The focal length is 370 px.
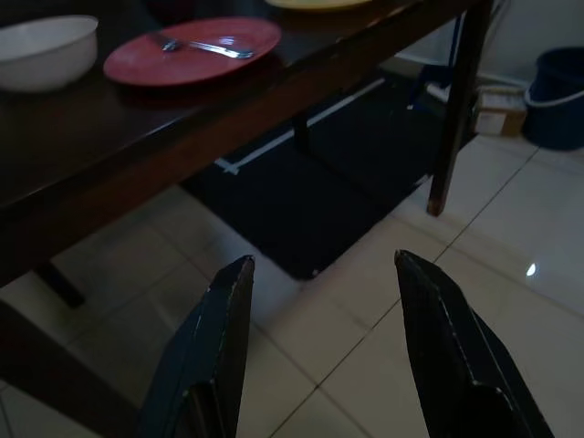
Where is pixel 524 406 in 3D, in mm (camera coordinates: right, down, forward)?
(38, 32, 61)

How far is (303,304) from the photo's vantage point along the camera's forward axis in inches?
37.53

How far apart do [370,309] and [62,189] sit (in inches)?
30.09

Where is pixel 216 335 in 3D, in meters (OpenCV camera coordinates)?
(-0.016, 0.024, 0.073)

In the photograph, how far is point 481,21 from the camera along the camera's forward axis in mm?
741

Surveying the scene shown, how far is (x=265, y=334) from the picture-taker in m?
0.91

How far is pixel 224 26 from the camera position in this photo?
517 millimetres

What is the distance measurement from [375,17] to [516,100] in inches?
41.91

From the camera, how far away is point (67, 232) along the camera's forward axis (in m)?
0.33

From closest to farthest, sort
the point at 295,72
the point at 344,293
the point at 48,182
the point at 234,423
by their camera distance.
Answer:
1. the point at 234,423
2. the point at 48,182
3. the point at 295,72
4. the point at 344,293

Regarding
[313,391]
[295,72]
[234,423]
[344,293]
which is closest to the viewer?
[234,423]

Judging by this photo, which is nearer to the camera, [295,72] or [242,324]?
[242,324]

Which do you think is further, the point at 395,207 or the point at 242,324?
the point at 395,207

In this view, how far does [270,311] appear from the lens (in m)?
0.95

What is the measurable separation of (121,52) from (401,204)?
0.91 metres

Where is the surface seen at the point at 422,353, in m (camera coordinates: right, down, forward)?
(0.030, 0.032, 0.086)

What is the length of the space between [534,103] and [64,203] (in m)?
1.40

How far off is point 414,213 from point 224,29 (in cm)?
81.0

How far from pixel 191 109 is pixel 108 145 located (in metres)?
0.09

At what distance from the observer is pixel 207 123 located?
0.38 meters

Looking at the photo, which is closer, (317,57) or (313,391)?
(317,57)

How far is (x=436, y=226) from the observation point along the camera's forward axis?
1078mm

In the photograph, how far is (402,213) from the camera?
3.721 ft
